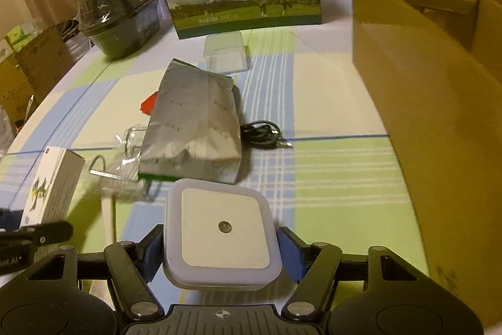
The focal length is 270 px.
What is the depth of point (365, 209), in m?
0.184
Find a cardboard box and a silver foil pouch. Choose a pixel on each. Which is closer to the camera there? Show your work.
Cardboard box: pixel (431, 44), depth ≈ 10.9 cm
Silver foil pouch: pixel (192, 138), depth ≈ 21.2 cm
Comparison: 10.9 < 21.2
Closer: cardboard box
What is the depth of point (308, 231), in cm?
18.5
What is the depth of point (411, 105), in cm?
15.9
